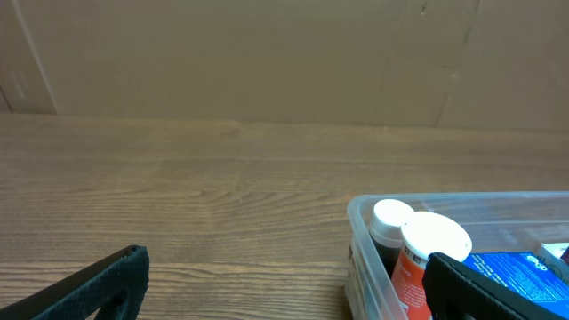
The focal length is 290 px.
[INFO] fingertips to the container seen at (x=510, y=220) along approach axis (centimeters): 15.1
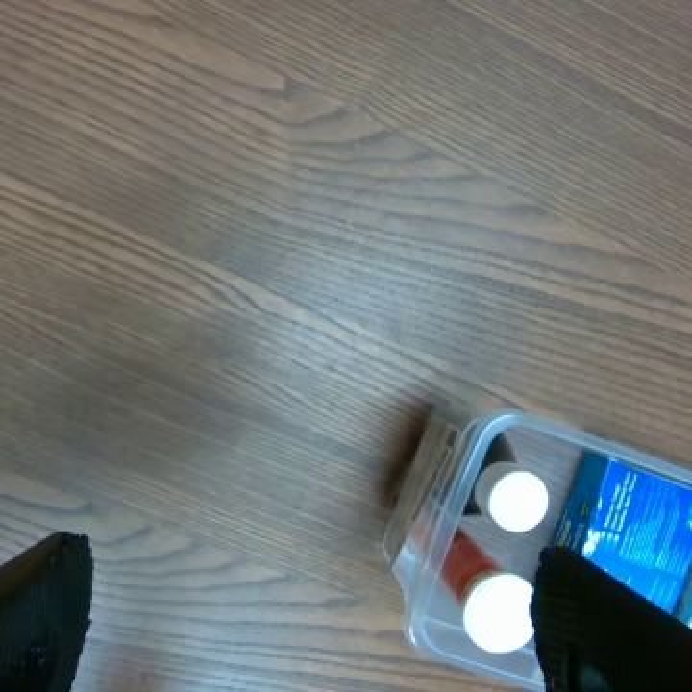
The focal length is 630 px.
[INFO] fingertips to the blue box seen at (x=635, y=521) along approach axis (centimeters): 23.5
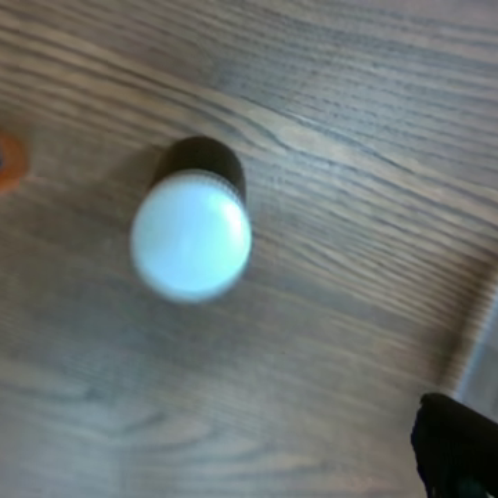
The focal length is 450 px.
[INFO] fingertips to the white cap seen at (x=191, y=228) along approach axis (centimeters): 2.6
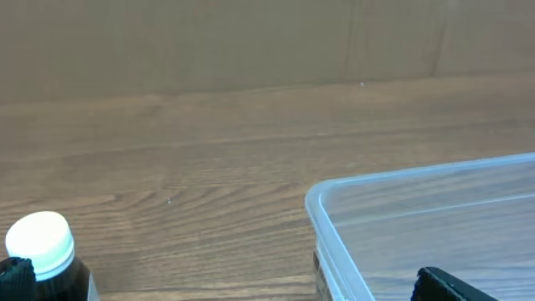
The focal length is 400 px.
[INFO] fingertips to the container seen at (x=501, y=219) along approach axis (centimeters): 15.2
